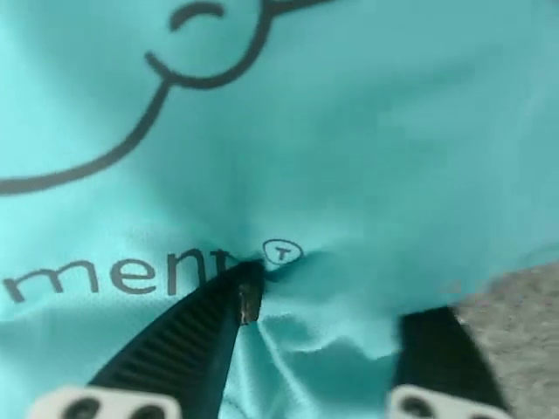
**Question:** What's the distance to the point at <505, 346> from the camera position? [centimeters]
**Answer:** 13.7 cm.

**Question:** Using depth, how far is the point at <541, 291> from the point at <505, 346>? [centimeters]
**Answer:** 2.6 cm.

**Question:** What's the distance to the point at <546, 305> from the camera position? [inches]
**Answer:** 5.0 in.

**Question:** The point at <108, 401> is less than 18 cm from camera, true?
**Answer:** Yes.

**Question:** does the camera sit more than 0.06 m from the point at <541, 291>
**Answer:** Yes.

